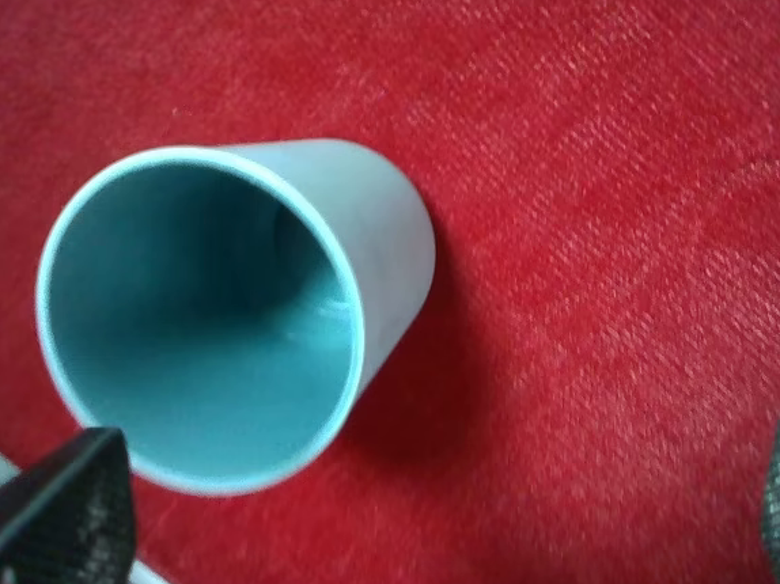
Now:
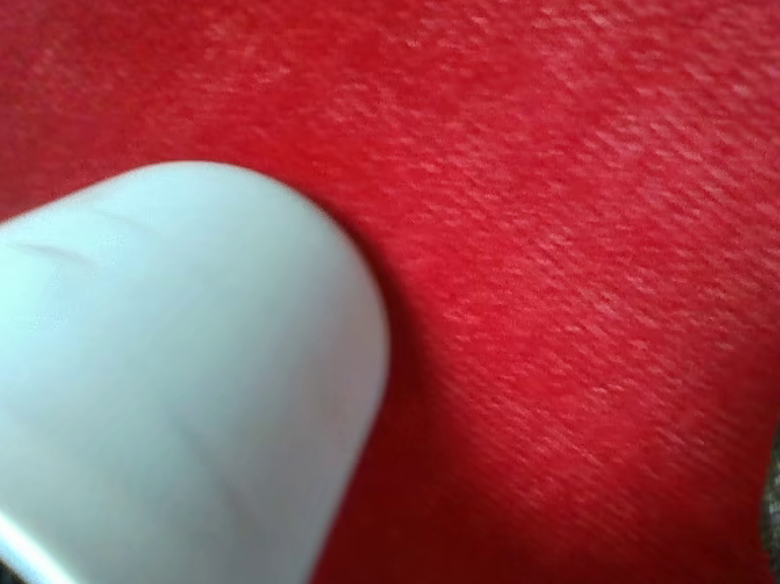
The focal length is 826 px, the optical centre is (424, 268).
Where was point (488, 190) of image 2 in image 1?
[502, 167]
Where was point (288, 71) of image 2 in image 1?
[385, 93]
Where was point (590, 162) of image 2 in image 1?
[565, 149]
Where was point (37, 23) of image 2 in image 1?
[233, 62]
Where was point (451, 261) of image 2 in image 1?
[479, 214]
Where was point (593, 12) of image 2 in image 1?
[568, 60]
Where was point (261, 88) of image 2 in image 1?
[367, 103]
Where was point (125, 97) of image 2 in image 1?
[282, 108]
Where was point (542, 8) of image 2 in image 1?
[539, 58]
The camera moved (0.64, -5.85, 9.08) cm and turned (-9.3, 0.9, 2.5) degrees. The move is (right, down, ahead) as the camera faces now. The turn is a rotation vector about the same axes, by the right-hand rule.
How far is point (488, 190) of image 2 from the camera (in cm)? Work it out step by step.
Same point in image 1: (502, 167)
Lens distortion: small
Corrected for the turn = (502, 167) rotated by (9.3, -0.9, -2.5) degrees = (484, 24)
Parallax in y = 24 - 190 = -166 px
Pixels from centre = 24 - 268 = -244 px
Depth = (focal length * move down - pixels from centre * move ahead) / parallax = (826 * (-5.85) - (-244) * 9.08) / (-166) = (-4832.1 - (-2215.52)) / (-166) = -2616.58 / (-166) = 15.8 cm
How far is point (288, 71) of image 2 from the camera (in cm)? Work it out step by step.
Same point in image 1: (385, 93)
Lens distortion: small
Corrected for the turn = (385, 93) rotated by (9.3, -0.9, -2.5) degrees = (359, -51)
Parallax in y = -51 - 71 = -122 px
Pixels from centre = -51 - 268 = -319 px
Depth = (focal length * move down - pixels from centre * move ahead) / parallax = (826 * (-5.85) - (-319) * 9.08) / (-122) = (-4832.1 - (-2896.52)) / (-122) = -1935.58 / (-122) = 15.9 cm
